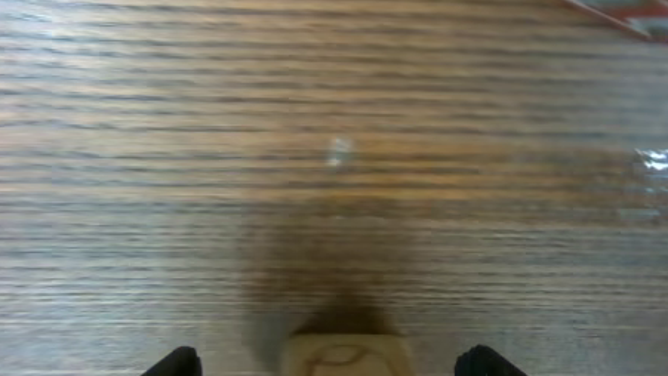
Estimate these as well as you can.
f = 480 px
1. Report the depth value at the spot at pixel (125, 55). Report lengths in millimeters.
94 millimeters
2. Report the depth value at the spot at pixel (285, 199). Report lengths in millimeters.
103 millimeters
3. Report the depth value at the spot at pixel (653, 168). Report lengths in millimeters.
101 millimeters
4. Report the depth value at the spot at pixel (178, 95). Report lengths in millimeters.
96 millimeters
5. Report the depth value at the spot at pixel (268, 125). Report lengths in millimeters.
98 millimeters
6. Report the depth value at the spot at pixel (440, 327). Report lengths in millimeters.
114 millimeters
